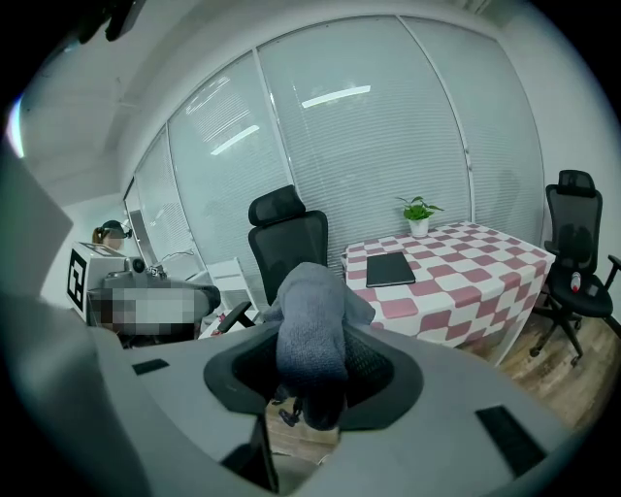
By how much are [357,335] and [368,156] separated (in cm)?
89.4

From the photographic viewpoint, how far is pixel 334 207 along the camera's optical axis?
0.850m

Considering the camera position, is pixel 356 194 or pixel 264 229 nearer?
pixel 356 194

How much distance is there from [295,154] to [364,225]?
0.597 metres

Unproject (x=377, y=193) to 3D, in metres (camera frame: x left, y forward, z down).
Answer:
(-0.379, 0.767, -0.316)

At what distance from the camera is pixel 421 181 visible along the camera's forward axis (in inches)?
26.69

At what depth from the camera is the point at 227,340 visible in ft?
0.225

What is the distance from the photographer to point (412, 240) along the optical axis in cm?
65.0

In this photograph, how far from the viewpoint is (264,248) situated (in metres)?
0.882

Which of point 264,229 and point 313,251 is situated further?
point 264,229

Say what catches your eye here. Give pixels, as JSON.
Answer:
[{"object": "counter", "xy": [465, 281]}]

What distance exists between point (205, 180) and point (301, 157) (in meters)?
0.798

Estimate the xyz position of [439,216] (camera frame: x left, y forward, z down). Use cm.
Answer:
(-75.7, 69.8, -18.9)

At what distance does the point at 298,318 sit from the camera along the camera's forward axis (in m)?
0.085

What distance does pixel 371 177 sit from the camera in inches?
29.32

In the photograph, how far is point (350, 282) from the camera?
19.02 inches

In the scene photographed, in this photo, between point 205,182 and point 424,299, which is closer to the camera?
point 424,299

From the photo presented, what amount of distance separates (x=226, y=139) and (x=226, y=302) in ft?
4.191
